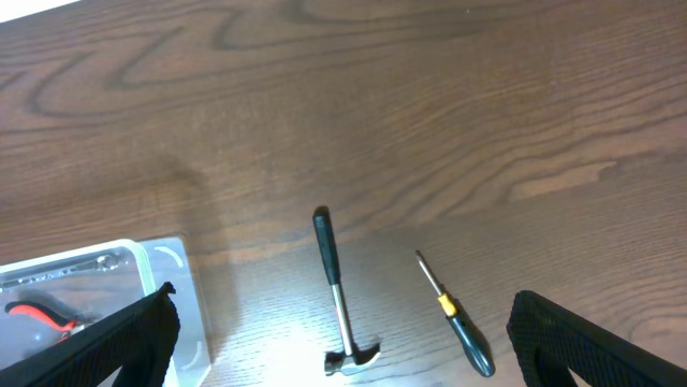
Prompt: Suppose someone rolled the screwdriver at pixel x=464, y=328 directly at the metal rod at pixel x=341, y=313. Would it head toward the right or left of the photo?
Response: left

Prompt: Scanning this image left to right, as in English, would you reach the screwdriver at pixel x=464, y=328 before or after the centre?
Response: after

